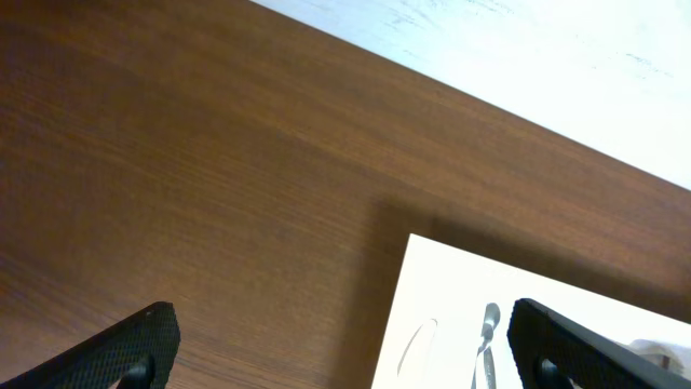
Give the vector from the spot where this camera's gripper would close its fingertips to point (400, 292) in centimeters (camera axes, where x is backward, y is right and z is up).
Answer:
(-25.3, 5.4, -6.3)

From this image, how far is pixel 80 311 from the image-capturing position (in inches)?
13.52

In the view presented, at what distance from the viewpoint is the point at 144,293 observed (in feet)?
1.168

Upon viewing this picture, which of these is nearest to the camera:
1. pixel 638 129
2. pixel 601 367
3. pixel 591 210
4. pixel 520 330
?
pixel 601 367

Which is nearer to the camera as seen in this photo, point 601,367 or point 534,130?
point 601,367

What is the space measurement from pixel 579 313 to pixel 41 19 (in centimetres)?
71.6

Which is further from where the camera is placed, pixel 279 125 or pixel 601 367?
pixel 279 125

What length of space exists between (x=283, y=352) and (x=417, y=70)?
0.381m

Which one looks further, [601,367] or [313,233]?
[313,233]

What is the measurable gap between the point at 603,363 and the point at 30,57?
1.802 feet

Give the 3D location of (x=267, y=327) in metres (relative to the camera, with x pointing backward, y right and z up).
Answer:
(-0.367, -0.084, -0.139)

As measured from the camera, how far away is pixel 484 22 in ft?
1.189

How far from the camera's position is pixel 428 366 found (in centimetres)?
38.3

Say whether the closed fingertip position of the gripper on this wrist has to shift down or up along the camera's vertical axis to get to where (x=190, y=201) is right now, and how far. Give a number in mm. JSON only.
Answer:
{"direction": "up", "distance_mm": 27}

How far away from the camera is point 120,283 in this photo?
1.163 ft

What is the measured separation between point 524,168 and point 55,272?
21.63 inches

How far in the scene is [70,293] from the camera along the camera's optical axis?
34.5cm

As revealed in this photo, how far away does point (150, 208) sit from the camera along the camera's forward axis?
0.375 m

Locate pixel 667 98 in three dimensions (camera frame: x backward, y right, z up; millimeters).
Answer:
(-371, 343, 103)

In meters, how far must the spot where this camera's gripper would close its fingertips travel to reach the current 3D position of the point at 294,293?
0.298

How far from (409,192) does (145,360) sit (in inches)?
14.51

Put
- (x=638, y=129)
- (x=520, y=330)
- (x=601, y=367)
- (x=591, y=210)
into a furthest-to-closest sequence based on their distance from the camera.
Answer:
(x=591, y=210) > (x=638, y=129) > (x=520, y=330) > (x=601, y=367)

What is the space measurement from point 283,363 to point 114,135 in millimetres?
309

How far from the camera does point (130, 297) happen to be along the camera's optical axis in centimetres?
35.3

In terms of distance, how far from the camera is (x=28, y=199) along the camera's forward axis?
0.358m

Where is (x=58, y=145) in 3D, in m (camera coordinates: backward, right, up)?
(-0.374, -0.311, 0.054)

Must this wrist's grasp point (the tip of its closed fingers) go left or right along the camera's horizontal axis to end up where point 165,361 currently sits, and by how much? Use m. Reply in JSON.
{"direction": "left", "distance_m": 0.046}
